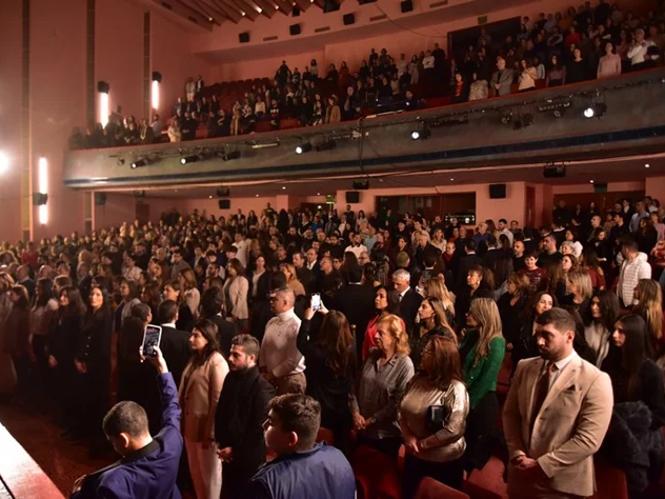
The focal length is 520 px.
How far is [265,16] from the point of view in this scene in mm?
19248

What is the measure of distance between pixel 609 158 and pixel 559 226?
1.53 metres

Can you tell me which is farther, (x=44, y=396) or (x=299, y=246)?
(x=299, y=246)

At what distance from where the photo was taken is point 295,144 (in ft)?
42.8

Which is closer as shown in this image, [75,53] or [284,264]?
[284,264]

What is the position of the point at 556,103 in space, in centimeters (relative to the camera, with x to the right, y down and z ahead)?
(399, -260, 942)

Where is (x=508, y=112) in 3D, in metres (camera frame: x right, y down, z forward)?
(3.35, -2.61, 10.02)

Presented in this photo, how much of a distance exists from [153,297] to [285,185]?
32.3 feet

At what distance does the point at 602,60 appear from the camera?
914 cm

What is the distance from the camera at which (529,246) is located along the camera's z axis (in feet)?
24.6

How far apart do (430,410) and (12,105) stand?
16.9 meters

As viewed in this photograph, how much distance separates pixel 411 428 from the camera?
2664 mm

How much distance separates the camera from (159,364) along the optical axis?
110 inches

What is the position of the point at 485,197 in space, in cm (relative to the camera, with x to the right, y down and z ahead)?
(411, -140, 1413)

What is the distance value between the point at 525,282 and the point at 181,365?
3098mm

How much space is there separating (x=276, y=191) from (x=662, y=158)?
1040 cm

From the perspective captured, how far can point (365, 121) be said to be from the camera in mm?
11972

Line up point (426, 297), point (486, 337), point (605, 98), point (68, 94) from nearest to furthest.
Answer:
point (486, 337), point (426, 297), point (605, 98), point (68, 94)

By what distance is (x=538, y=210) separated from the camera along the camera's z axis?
567 inches

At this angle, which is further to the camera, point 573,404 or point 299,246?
point 299,246

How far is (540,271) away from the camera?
17.6 ft

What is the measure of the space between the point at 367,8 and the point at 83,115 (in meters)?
9.95

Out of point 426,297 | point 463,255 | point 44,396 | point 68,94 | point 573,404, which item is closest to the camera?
point 573,404
